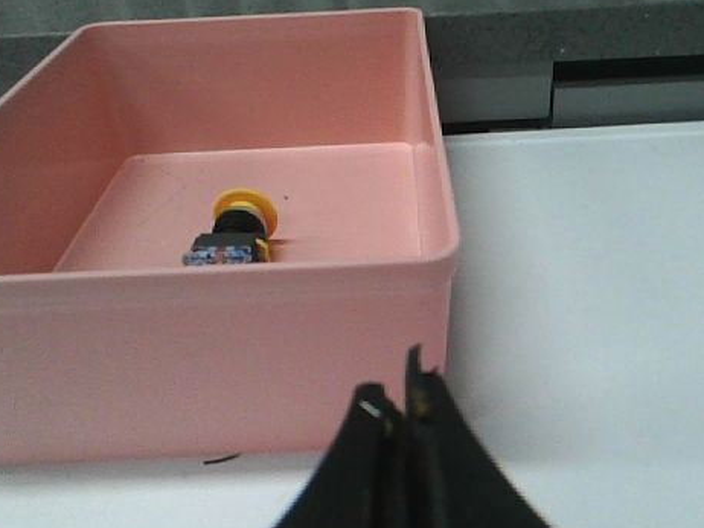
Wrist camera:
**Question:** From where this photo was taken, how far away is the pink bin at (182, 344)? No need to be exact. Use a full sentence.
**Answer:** From the viewpoint of this photo, the pink bin at (182, 344) is 11 inches away.

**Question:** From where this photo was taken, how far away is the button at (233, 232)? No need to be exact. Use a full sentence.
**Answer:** From the viewpoint of this photo, the button at (233, 232) is 16 inches away.

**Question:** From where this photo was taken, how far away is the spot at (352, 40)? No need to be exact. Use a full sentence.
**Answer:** From the viewpoint of this photo, the spot at (352, 40) is 21 inches away.

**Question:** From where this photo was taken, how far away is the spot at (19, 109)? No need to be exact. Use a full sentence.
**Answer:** From the viewpoint of this photo, the spot at (19, 109) is 17 inches away.

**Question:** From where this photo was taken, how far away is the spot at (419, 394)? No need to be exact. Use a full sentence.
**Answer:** From the viewpoint of this photo, the spot at (419, 394) is 4 inches away.

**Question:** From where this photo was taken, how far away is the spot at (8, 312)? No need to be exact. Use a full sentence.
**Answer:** From the viewpoint of this photo, the spot at (8, 312) is 11 inches away.

